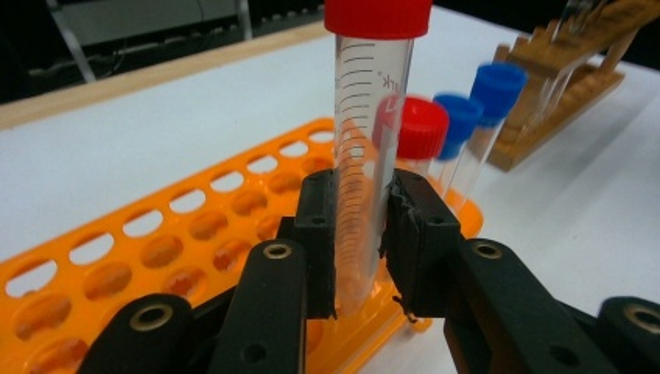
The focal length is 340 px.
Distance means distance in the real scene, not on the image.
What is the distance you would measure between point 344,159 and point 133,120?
0.298m

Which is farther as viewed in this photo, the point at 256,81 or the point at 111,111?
the point at 256,81

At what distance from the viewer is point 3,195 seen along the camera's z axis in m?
0.234

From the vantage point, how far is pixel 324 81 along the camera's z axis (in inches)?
14.57

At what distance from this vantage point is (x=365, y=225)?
0.086 metres

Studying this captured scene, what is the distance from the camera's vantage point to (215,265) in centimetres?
14.6

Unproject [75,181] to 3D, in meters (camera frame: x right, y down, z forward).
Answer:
(-0.187, -0.005, 0.247)

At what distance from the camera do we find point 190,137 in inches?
11.40

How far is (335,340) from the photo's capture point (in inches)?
4.74

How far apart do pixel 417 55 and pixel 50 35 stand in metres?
1.967

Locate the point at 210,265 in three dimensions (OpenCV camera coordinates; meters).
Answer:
(-0.051, 0.033, 0.144)

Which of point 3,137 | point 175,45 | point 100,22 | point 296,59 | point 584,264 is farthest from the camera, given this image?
point 175,45

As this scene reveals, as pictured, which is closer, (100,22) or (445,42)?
(445,42)

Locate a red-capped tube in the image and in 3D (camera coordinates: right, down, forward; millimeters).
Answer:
(372,148), at (9, -8, 72)

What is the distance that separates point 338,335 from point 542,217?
185 mm

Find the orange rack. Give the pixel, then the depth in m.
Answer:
[154, 250], 0.151 m

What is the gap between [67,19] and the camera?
4.185 feet

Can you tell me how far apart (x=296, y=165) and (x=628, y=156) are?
0.951 ft

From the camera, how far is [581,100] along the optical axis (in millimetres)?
328
